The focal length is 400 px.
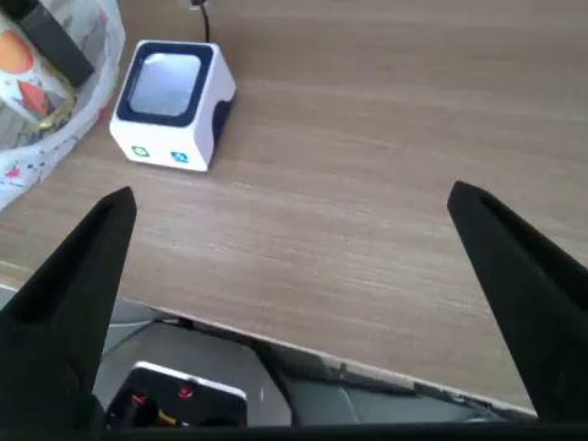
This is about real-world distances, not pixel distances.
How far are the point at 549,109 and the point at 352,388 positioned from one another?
2.714ft

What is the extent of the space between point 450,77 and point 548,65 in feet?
0.32

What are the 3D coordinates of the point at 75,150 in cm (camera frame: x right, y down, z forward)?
(-25.8, -8.3, 44.7)

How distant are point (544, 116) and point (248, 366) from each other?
0.87m

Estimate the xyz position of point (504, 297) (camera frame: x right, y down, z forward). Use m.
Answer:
(0.049, 0.018, 0.098)

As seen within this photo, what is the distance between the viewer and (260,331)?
1.138 feet

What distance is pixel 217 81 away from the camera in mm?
398

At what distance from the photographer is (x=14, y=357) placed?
6.3cm

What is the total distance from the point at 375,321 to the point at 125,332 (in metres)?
0.96

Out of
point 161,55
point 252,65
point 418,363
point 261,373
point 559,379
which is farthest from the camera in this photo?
point 261,373

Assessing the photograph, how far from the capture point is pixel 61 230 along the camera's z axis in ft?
1.33

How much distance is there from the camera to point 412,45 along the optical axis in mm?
462

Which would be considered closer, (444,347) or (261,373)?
(444,347)

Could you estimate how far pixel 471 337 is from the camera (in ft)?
1.09

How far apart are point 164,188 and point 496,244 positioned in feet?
1.20

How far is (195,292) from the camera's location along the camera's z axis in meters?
0.36

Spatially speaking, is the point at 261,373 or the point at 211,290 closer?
the point at 211,290

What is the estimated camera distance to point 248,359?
1038 millimetres

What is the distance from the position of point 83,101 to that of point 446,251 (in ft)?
1.45

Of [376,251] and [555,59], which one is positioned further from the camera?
[555,59]

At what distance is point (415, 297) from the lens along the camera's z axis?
1.143 ft

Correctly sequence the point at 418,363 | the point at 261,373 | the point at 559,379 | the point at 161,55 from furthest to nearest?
the point at 261,373 > the point at 161,55 > the point at 418,363 > the point at 559,379

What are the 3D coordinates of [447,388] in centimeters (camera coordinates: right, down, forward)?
(11.8, 13.1, 32.1)
